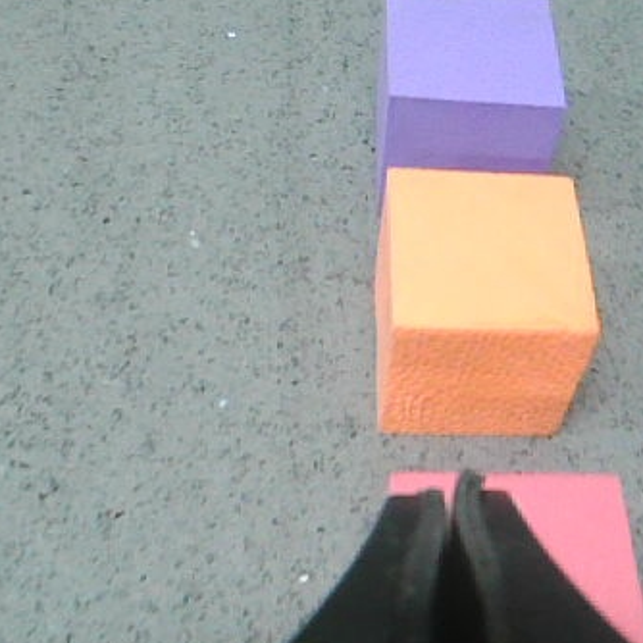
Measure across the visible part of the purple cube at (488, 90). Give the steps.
Actual size ≈ 6.3 cm
Opposite edges: (380, 90), (563, 90)
Size in the image = 563 − 380 = 183 px
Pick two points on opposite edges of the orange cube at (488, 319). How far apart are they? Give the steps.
Actual size ≈ 8.3 cm
Opposite edges: (488, 174), (488, 434)
Size in the image = 434 − 174 = 260 px
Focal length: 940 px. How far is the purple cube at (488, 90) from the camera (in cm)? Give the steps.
Depth = focal length × actual size ÷ size in the image = 940 × 6.3 ÷ 183 = 32.4 cm
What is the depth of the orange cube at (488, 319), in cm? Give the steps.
Depth = focal length × actual size ÷ size in the image = 940 × 8.3 ÷ 260 = 30.0 cm
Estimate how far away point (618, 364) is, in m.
0.337
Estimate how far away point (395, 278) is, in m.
0.272
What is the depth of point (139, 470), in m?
0.291
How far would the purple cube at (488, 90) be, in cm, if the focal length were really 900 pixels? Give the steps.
Depth = focal length × actual size ÷ size in the image = 900 × 6.3 ÷ 183 = 31.0 cm
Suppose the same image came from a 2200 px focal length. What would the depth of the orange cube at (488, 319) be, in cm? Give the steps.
Depth = focal length × actual size ÷ size in the image = 2200 × 8.3 ÷ 260 = 70.2 cm
